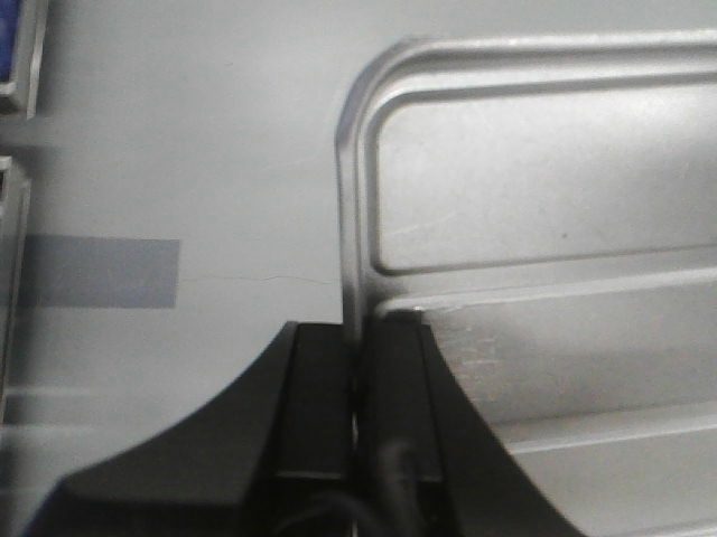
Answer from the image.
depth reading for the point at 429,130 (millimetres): 134
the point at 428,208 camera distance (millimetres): 135
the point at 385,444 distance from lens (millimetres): 76
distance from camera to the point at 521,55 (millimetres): 128
